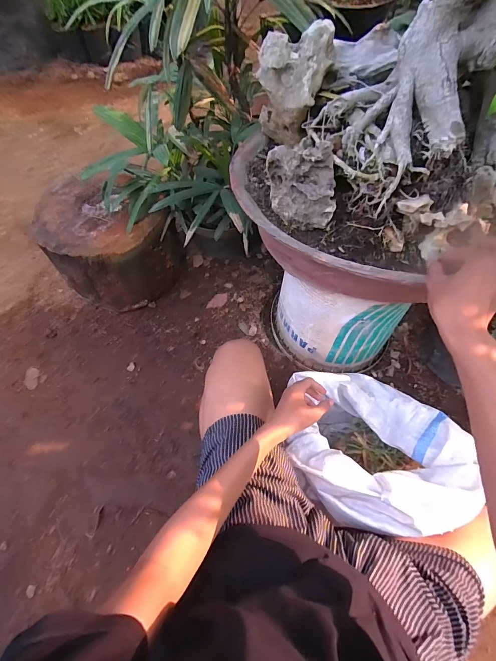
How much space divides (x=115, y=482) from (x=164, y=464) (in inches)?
4.43

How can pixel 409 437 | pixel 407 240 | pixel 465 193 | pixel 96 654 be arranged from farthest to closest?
pixel 409 437
pixel 407 240
pixel 465 193
pixel 96 654

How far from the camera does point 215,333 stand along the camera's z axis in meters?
0.93

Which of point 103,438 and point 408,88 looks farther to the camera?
point 103,438

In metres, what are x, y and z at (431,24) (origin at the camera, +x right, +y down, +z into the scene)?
(0.191, -0.319, 0.344)

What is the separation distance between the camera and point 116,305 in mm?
926

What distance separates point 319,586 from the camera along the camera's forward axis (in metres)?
0.36

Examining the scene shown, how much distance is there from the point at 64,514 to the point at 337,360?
27.89 inches

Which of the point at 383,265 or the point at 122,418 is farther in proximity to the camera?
the point at 122,418

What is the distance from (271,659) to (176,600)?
0.600ft

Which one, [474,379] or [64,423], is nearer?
[474,379]

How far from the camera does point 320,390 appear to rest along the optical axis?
0.62 metres

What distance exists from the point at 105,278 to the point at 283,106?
60.4 centimetres

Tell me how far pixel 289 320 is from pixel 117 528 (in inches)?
23.50

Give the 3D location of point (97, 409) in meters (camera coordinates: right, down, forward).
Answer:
(-0.387, 0.204, 0.851)

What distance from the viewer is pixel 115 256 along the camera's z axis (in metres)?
0.80

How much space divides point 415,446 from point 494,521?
334mm

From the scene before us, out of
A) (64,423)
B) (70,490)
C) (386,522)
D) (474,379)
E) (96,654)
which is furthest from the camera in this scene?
(64,423)

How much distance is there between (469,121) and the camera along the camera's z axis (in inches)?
18.24

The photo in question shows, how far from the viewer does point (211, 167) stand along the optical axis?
2.646 feet

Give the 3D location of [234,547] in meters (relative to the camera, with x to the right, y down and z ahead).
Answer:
(-0.018, 0.289, 0.440)

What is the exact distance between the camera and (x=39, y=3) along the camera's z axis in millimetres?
1519

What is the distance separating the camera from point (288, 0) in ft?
1.46
